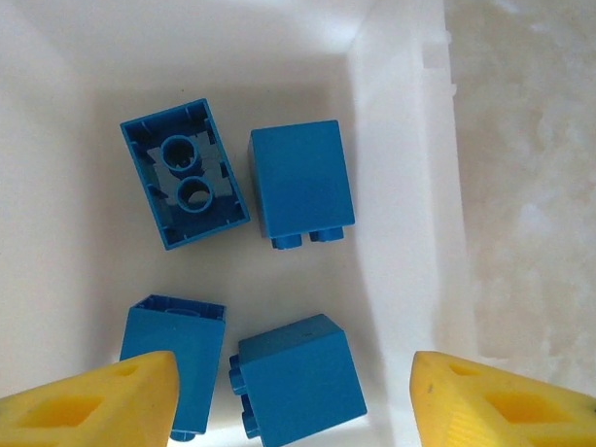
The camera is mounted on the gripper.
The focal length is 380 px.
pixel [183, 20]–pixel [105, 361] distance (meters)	0.125
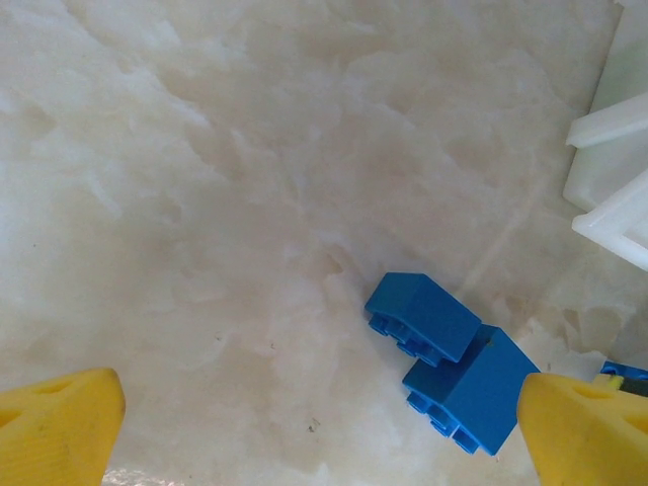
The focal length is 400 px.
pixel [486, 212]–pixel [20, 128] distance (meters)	0.196
